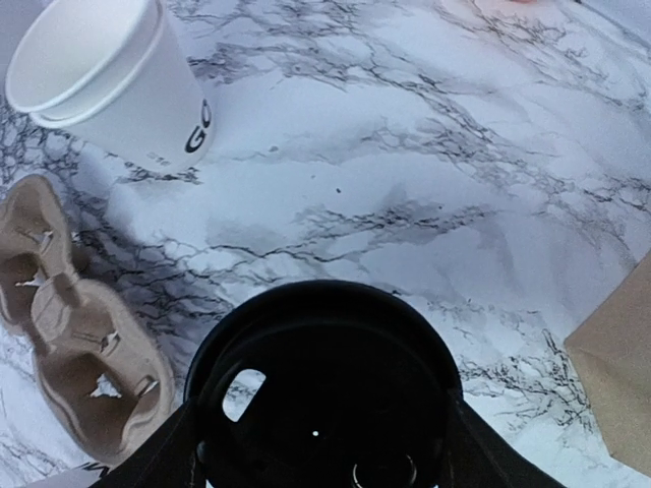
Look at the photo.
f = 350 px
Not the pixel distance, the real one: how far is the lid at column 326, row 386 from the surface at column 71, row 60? About 15.8 cm.
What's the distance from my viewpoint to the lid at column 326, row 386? Maybe 9.1 cm.
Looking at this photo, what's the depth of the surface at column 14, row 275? About 20.9 cm.
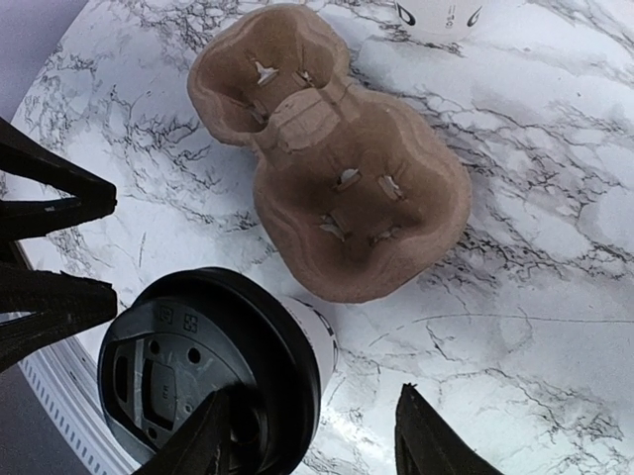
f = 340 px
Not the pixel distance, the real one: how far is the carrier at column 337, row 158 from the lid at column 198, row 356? About 14.5 cm.
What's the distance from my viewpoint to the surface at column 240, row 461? Maybe 8.7 cm.
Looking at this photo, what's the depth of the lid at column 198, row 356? About 9.5 cm.
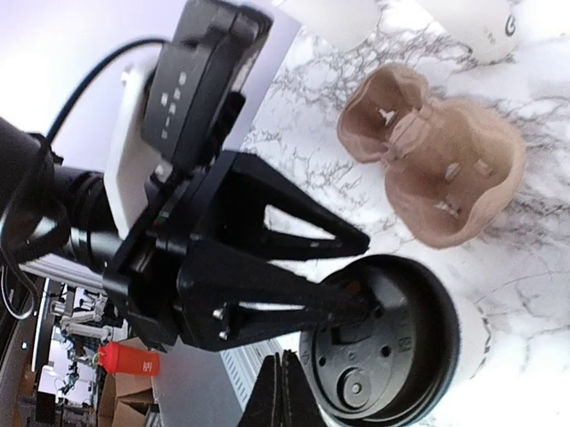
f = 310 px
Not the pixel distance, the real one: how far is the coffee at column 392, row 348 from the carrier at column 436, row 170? About 17.8 cm.
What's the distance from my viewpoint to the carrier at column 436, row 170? Maybe 23.4 cm.
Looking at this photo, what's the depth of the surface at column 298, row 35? About 63.4 cm.
